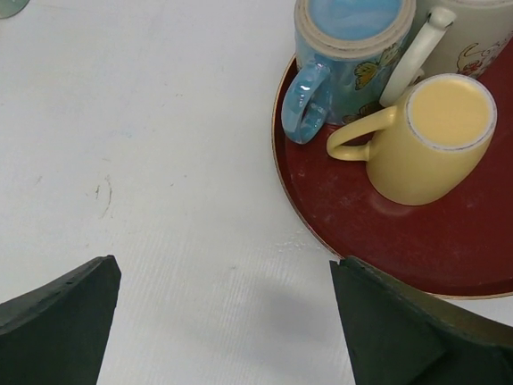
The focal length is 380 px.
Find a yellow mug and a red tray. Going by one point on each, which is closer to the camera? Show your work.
Yellow mug: pixel (423, 152), depth ≈ 25.5 cm
Red tray: pixel (488, 243), depth ≈ 32.2 cm
Compare the depths: 25.5 < 32.2
Closer: yellow mug
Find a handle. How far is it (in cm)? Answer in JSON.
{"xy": [441, 18], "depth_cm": 26.5}
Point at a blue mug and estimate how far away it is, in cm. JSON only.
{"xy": [351, 31], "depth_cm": 26.6}
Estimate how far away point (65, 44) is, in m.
0.472
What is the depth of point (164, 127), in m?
0.417
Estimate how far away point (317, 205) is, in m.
0.360
